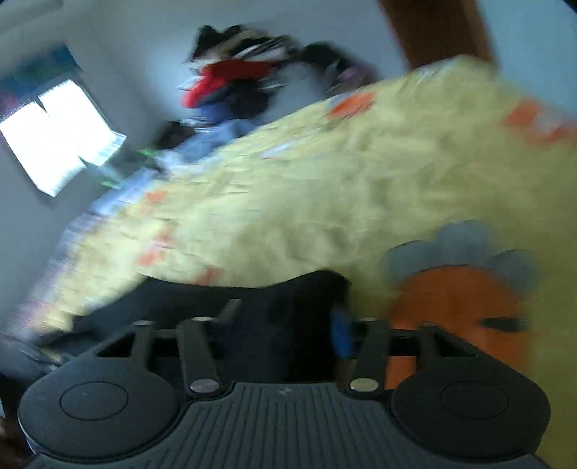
Does the spot at (339,238) sit beyond the 12 centimetres mark from the camera? Yes or no? yes
The spot at (310,66) or the spot at (114,58): which one is farther away from the camera? the spot at (114,58)
Please report the distance between the lens and the spot at (452,273). roughly 15.0 centimetres
does the spot at (226,248) exceed 60 centimetres in distance from the camera
Yes or no? no
How far back from the lens is the spot at (101,240)? roughly 78.0 centimetres
Need depth of the spot at (183,127) from the camera. roughly 281.4 centimetres
